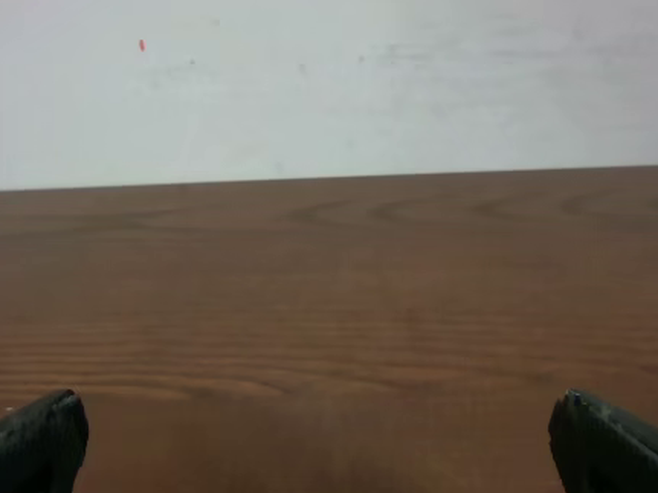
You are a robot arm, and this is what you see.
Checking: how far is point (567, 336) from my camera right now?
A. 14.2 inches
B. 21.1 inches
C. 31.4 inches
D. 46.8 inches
A
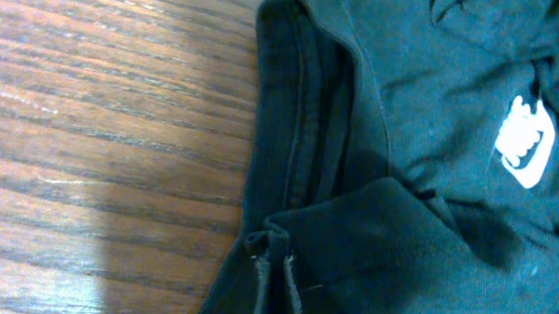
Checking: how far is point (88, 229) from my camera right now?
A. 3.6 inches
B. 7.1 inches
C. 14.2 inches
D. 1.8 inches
A
